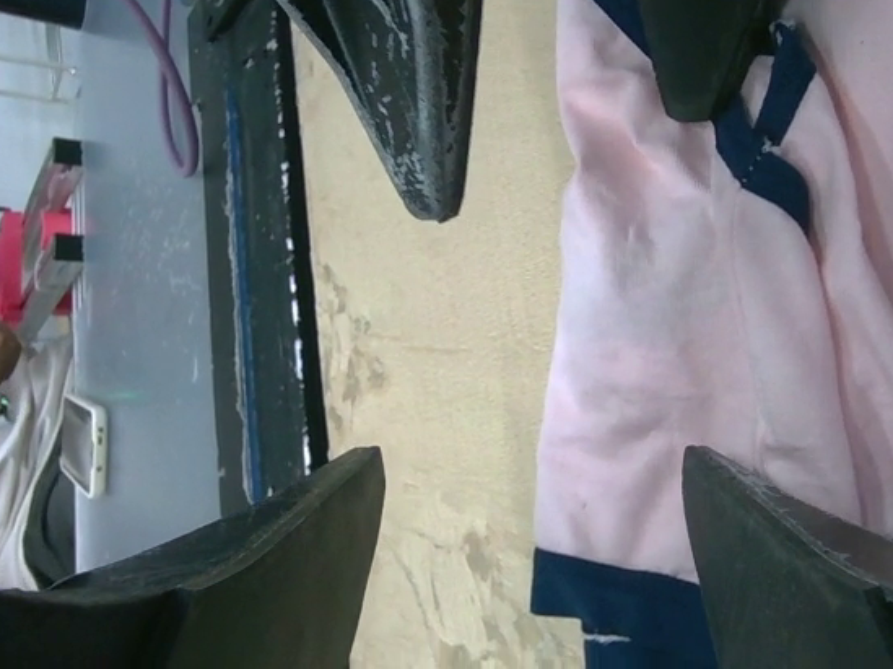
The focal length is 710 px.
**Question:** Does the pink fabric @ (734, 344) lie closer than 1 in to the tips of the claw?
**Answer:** no

